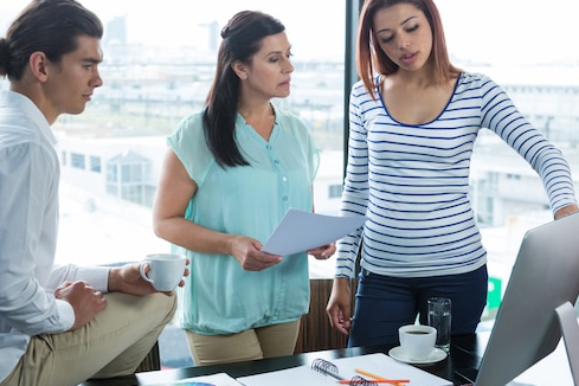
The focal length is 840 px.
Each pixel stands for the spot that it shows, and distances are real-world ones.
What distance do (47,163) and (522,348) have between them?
2.94ft

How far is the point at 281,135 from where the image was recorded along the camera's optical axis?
2419mm

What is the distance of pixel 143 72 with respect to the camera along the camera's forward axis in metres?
2.87

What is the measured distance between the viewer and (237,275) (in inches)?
90.7

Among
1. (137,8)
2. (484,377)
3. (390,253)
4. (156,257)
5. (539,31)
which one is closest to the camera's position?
(484,377)

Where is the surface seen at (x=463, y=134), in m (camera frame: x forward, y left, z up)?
(2.17, -0.45, 0.15)

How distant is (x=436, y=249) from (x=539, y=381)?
20.7 inches

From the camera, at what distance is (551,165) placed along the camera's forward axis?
207 cm

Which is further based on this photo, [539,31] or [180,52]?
[539,31]

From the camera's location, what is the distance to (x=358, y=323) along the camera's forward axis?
2.22 m

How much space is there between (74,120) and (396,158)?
1.17 meters

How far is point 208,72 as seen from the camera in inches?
117

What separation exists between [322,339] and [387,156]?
0.61m

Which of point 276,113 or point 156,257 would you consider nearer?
point 156,257

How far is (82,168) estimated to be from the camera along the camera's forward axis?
282 cm

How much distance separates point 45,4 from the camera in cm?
169

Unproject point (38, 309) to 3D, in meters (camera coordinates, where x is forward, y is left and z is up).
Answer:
(1.50, 0.45, -0.21)

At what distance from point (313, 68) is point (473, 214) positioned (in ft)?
3.69

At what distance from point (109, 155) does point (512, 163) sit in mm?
1776

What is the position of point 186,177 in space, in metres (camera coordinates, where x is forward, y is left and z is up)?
(2.31, 0.28, 0.04)

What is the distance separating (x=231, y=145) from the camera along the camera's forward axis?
7.56 feet

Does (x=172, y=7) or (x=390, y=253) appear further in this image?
(x=172, y=7)

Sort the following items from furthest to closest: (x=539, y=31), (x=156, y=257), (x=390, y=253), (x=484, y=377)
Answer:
(x=539, y=31) → (x=390, y=253) → (x=156, y=257) → (x=484, y=377)
